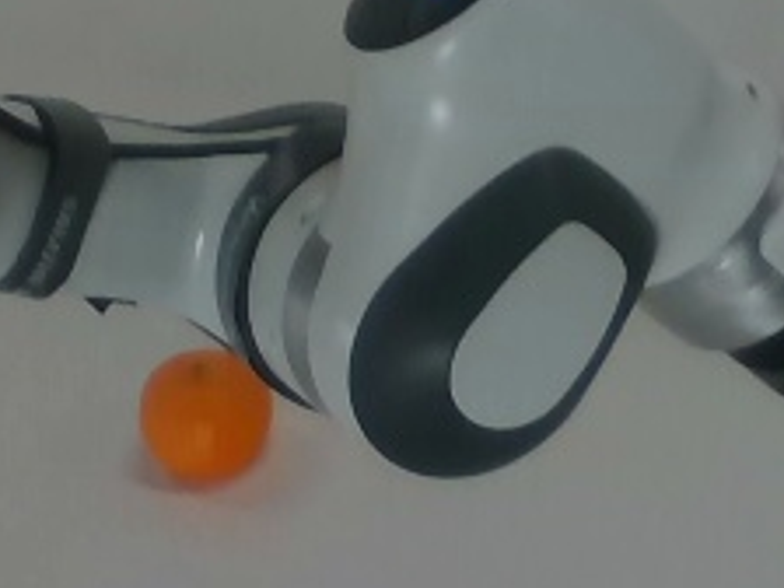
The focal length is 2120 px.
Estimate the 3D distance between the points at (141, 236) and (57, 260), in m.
0.03
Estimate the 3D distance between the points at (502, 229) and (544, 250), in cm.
1.4
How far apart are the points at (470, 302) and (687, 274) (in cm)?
9.7
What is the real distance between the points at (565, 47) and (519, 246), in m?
0.06
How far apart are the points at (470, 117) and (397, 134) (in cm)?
2.3
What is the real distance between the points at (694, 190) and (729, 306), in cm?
5.0
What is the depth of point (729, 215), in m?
0.69
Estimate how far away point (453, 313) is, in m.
0.64
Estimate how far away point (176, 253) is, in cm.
72.5
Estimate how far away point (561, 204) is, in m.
0.64
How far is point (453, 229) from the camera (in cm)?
64.2
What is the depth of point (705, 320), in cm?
72.2
